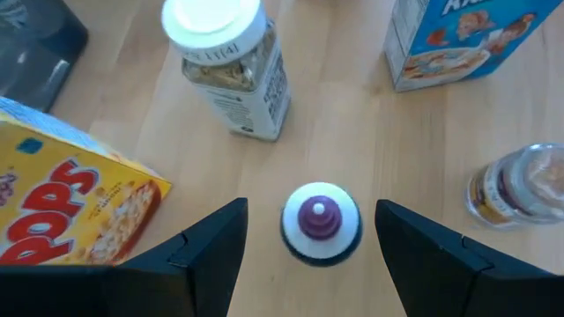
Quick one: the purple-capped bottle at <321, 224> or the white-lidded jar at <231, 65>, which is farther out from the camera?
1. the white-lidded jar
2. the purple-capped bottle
1

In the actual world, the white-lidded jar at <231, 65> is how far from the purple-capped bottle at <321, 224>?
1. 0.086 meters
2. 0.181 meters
1

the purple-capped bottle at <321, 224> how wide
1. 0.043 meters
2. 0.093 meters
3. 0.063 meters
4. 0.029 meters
4

